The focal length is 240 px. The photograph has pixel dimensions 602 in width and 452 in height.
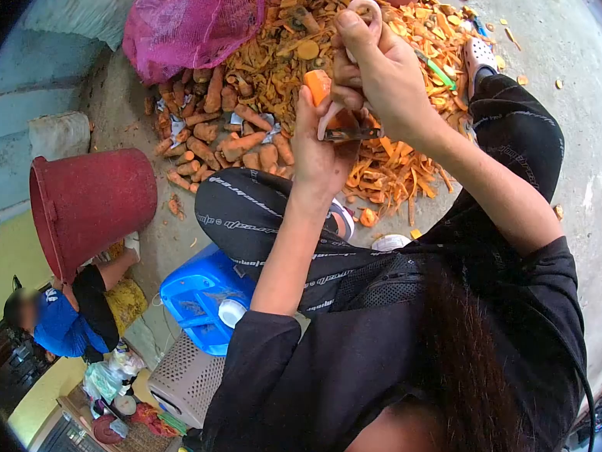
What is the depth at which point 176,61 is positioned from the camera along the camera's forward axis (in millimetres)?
459

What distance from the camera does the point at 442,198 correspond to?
0.595 meters

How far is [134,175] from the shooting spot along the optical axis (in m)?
0.733

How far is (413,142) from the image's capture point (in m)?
0.173

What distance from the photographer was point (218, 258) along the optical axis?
0.487 m

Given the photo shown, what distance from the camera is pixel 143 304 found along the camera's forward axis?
3.770 ft

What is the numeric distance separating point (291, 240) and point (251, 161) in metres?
0.467

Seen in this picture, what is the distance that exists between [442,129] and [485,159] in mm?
51

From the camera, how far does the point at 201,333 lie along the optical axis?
57.1cm

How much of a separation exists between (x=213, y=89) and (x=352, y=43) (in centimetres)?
61.7

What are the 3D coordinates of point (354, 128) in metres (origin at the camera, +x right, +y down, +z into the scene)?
(0.051, -0.096, 0.215)

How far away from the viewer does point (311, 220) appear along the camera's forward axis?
269 mm

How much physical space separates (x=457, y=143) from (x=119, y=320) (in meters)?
1.468

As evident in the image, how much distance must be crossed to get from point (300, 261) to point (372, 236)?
45.4cm

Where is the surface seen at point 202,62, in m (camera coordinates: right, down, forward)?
(-0.254, -0.405, 0.450)

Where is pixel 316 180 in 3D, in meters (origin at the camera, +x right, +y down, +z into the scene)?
(0.015, -0.045, 0.235)

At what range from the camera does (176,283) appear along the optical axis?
1.647 ft
